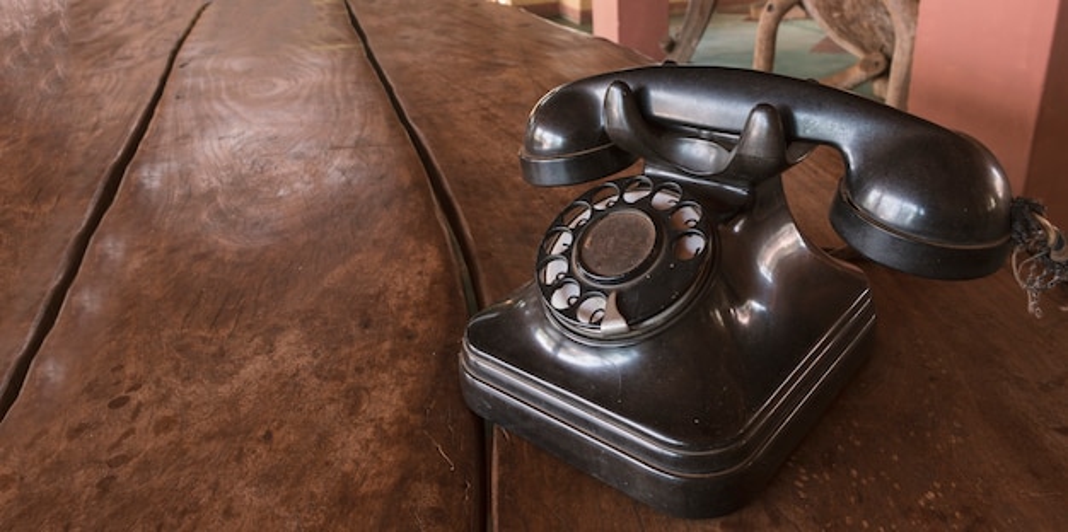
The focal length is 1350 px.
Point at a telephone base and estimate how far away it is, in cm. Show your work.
Pixel: (662, 461)
Opposite edges: (478, 413), (816, 420)
Size in pixels = sqrt((816 - 478)^2 + (420 - 413)^2) = 338 px
Actual size ≈ 15.0 cm
Distance from the camera = focal length * actual size / size in pixels = 1350 * 15.0 / 338 = 59.9 cm
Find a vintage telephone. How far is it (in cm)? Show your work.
Pixel: (712, 275)
Opposite edges: (487, 418), (937, 127)
Size in pixels = sqrt((937 - 487)^2 + (418 - 127)^2) = 536 px
Actual size ≈ 24.4 cm
Distance from the camera = focal length * actual size / size in pixels = 1350 * 24.4 / 536 = 61.5 cm
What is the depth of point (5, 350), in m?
0.740
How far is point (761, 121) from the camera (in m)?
0.613
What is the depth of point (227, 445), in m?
0.646
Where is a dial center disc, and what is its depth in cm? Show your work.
Pixel: (618, 242)
Opposite edges: (582, 265), (652, 222)
Size in pixels = sqrt((652 - 582)^2 + (265 - 222)^2) = 82 px
Actual size ≈ 3.8 cm
Distance from the camera = focal length * actual size / size in pixels = 1350 * 3.8 / 82 = 62.6 cm
